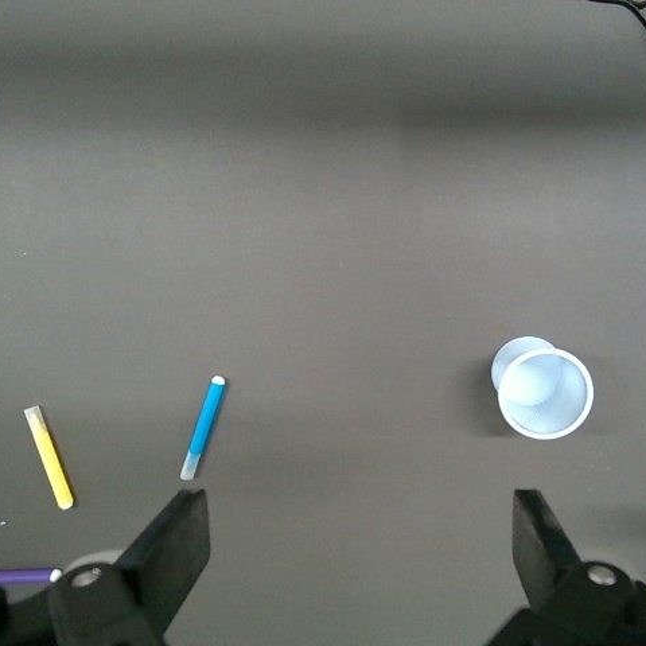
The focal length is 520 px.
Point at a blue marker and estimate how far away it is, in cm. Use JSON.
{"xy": [217, 384], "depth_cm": 61.2}
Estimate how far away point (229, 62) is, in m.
0.570
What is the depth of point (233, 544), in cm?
64.2
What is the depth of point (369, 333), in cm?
60.0
